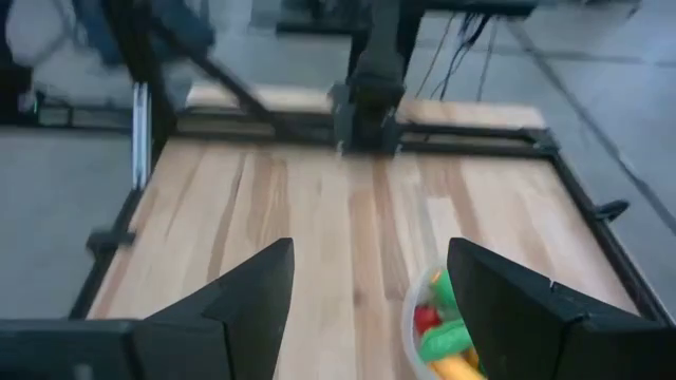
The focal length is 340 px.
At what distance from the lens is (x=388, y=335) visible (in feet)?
1.389

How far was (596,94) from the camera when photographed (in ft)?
8.543

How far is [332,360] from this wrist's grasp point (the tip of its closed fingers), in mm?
339

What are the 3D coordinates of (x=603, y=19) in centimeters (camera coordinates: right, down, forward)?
(274.0, -179.6, 353.6)

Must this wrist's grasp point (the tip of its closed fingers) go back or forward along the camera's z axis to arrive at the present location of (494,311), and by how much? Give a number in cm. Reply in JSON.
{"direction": "back", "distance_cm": 3.0}

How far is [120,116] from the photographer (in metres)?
0.605

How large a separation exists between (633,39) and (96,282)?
4.492 m

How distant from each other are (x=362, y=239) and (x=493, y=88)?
8.051 feet

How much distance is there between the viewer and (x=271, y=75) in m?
2.217

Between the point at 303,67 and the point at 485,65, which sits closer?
the point at 303,67

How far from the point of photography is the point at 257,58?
233.3 cm

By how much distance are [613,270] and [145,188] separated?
728mm

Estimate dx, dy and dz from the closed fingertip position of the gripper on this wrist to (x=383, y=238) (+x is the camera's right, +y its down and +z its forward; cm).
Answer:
(5.6, 5.0, 40.6)

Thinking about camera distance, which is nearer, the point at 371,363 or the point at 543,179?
the point at 371,363

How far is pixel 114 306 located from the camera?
41.2cm

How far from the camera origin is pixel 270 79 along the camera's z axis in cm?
218.9

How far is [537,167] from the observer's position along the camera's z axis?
65.4cm

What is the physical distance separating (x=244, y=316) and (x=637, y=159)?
9.181ft

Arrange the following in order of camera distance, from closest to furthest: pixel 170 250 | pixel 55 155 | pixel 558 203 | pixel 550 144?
pixel 170 250 → pixel 558 203 → pixel 550 144 → pixel 55 155

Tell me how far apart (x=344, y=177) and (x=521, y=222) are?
0.299 metres

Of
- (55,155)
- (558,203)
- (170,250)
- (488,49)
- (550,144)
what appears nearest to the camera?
(170,250)

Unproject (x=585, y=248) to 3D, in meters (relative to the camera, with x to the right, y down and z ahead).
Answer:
(0.389, 0.089, 0.539)

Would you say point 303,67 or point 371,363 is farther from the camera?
point 303,67

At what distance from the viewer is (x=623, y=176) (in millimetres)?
2025

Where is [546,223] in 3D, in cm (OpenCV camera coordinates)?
(34.3, 5.1, 56.6)

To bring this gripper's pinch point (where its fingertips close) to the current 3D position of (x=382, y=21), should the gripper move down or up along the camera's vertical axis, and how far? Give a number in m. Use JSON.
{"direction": "up", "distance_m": 0.280}

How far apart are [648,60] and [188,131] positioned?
4.017 metres
